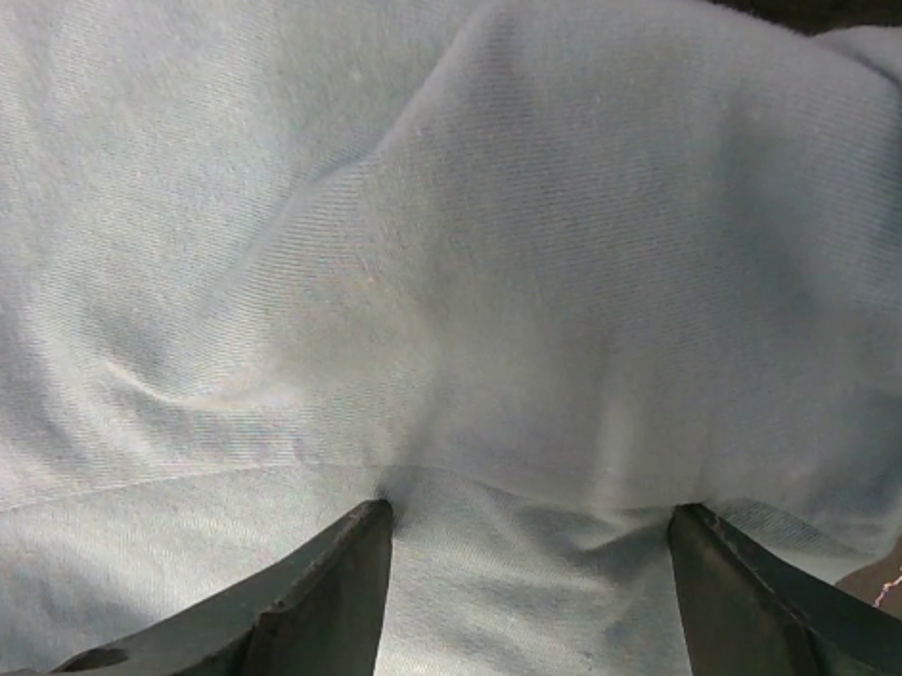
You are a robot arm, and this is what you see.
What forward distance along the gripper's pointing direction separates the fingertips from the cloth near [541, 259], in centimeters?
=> 1.5 cm
